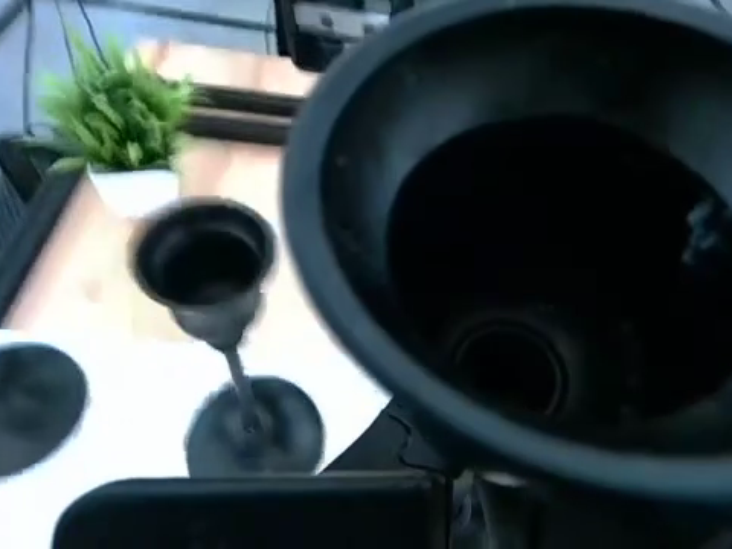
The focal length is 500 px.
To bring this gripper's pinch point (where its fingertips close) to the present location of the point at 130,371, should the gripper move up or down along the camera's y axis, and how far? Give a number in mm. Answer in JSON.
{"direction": "down", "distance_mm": 32}

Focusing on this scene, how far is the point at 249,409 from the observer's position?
0.721 feet

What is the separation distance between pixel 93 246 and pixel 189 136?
7.04 inches

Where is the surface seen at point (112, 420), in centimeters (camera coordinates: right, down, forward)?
(-12.8, 7.4, 25.9)

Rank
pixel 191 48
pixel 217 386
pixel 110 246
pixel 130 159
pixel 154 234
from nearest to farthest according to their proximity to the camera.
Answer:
1. pixel 154 234
2. pixel 217 386
3. pixel 130 159
4. pixel 110 246
5. pixel 191 48

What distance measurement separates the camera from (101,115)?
1.361 ft

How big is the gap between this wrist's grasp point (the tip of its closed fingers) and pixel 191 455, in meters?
0.184

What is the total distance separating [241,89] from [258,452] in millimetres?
519

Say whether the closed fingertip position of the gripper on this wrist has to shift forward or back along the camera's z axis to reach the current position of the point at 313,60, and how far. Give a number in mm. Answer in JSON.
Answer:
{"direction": "forward", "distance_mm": 152}

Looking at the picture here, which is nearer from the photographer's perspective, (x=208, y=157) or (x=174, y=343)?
(x=174, y=343)

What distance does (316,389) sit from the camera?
0.276 meters

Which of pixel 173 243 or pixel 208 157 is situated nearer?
pixel 173 243

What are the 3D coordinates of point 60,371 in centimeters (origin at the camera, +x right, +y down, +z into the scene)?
(-15.5, 4.9, 26.2)

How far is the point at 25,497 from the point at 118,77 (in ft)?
1.037

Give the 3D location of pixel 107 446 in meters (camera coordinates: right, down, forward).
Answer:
(-0.127, 0.085, 0.252)

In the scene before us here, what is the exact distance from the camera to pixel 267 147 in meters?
0.598

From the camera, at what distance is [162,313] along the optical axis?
454 mm

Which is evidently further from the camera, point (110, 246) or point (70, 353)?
point (110, 246)

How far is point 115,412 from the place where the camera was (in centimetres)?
26.1

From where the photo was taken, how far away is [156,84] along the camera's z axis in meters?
0.427

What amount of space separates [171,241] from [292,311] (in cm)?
34.7

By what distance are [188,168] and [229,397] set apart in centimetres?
37.7

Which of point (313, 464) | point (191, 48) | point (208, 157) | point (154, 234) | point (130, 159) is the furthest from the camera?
point (191, 48)

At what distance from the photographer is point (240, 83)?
652 millimetres

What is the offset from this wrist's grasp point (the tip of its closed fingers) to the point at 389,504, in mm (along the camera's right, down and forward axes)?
(-17, -4, -73)

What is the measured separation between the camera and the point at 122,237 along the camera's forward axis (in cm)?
49.7

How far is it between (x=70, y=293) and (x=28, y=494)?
0.260 metres
